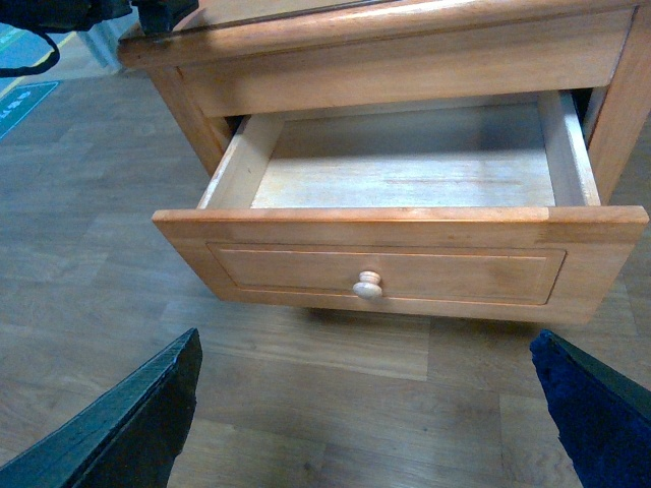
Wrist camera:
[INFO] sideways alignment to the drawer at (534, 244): Right 14 centimeters
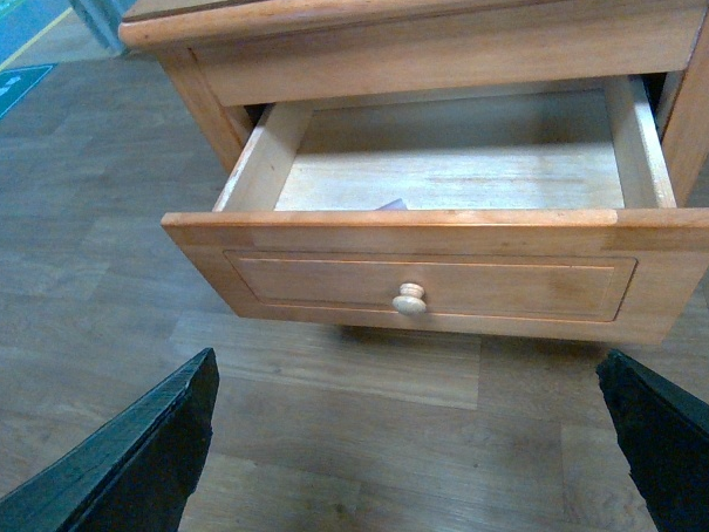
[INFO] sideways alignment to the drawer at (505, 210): Right 8 centimeters
